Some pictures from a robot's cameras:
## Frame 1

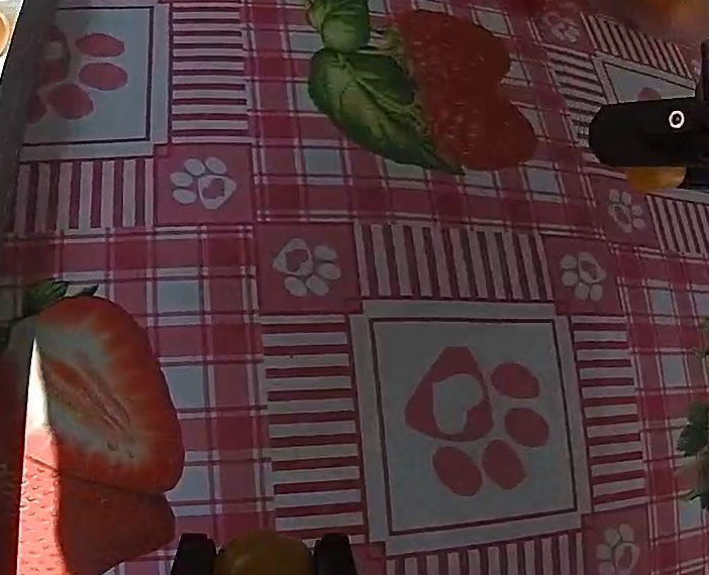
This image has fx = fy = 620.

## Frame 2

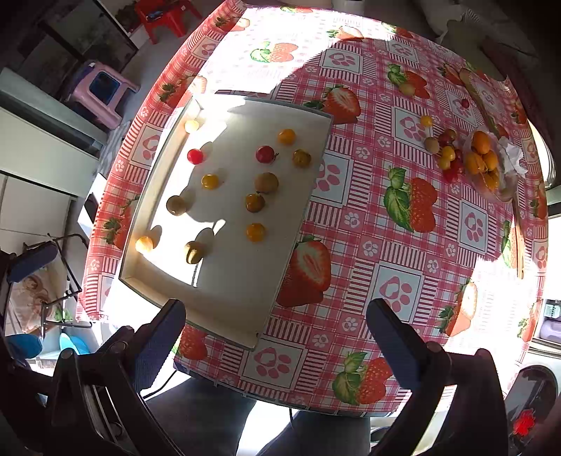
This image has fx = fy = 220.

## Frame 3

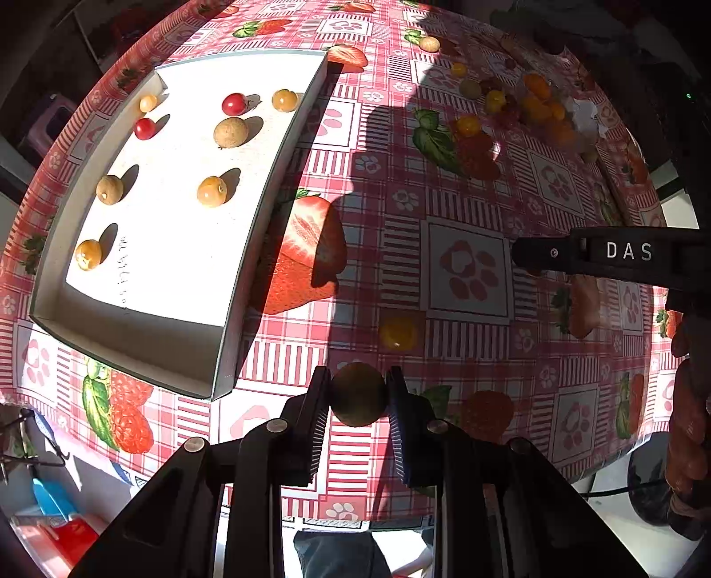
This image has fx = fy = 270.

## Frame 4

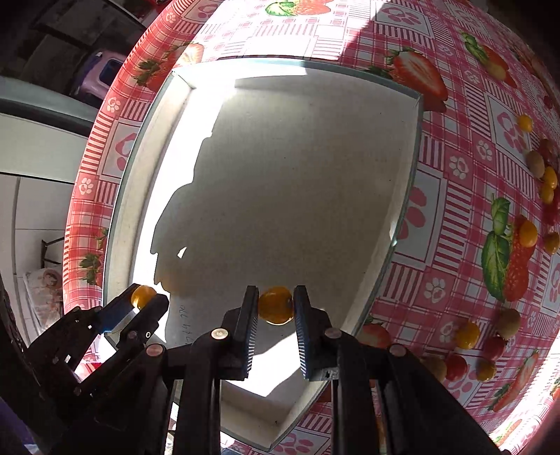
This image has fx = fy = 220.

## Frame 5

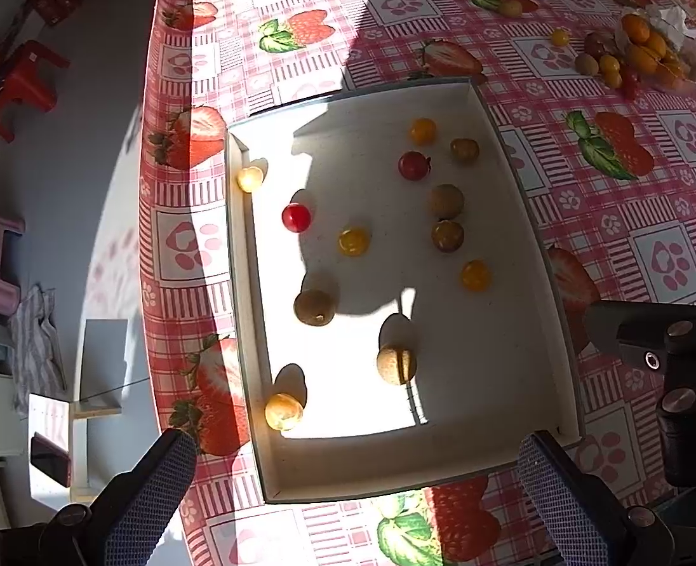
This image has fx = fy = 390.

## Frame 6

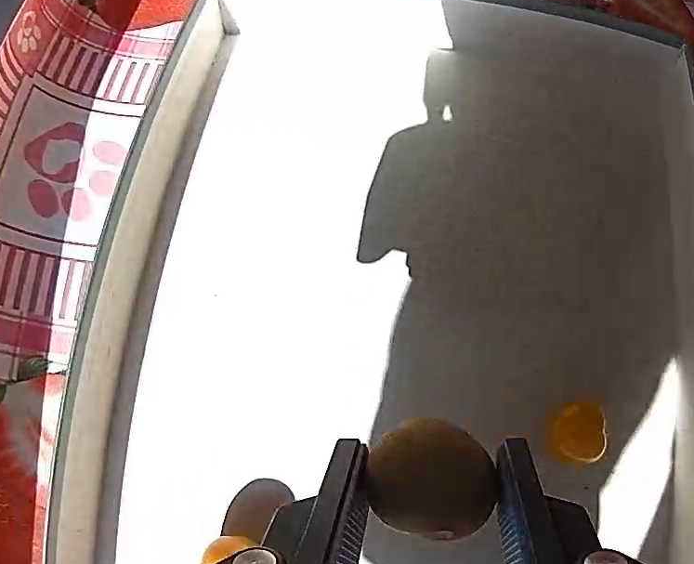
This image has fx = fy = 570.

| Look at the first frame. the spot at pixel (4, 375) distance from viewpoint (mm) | 148 |
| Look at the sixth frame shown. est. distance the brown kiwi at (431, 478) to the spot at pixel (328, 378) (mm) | 89 |
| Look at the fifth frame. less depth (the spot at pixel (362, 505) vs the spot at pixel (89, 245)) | spot at pixel (362, 505) |
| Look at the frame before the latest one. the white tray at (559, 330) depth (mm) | 225 |
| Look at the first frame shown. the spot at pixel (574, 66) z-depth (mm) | 250 |
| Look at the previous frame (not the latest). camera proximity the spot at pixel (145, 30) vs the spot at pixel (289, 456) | spot at pixel (289, 456) |
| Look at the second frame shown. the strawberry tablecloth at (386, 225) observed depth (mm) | 240 |
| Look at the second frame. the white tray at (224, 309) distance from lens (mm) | 249 |
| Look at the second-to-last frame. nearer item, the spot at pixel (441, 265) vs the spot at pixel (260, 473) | spot at pixel (260, 473) |
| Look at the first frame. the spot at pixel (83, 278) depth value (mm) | 163 |
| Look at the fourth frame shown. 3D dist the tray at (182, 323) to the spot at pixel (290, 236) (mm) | 124 |
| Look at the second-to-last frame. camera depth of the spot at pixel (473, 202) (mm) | 284 |
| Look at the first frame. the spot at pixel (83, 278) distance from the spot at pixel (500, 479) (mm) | 135 |
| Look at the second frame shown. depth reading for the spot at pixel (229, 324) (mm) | 247 |
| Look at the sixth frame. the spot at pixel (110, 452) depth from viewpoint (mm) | 186 |
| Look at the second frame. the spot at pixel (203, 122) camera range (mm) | 279 |
